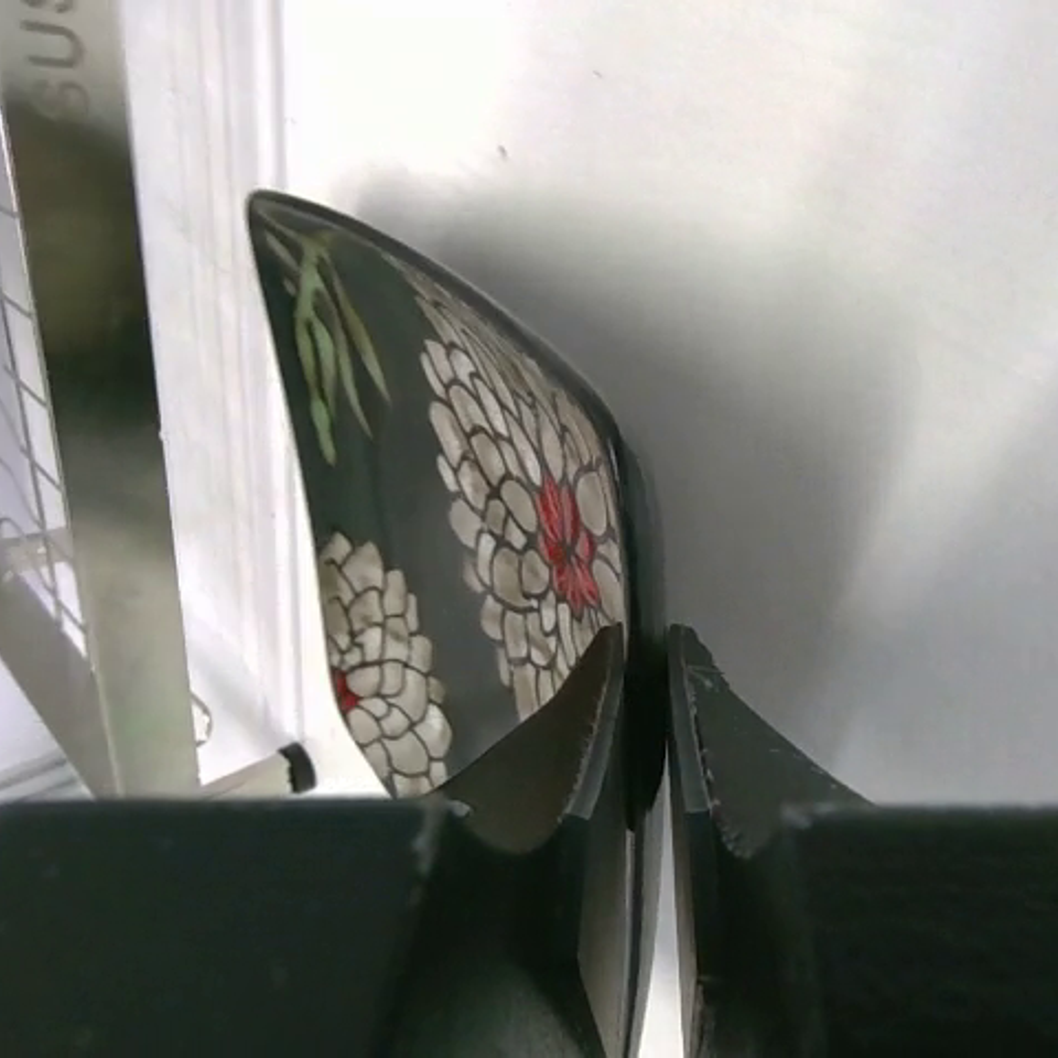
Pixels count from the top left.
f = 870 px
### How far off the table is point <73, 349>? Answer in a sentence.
Its height is 7.0 cm.

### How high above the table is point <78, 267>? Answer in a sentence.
It's 6.5 cm up.

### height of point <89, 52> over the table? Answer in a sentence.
It's 5.6 cm up.

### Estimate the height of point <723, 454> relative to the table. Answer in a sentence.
Its height is 0.0 cm.

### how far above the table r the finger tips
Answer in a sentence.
The tips are 5.1 cm up.

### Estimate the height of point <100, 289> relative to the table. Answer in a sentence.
It's 6.1 cm up.

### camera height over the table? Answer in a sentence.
The camera is at 15.2 cm.

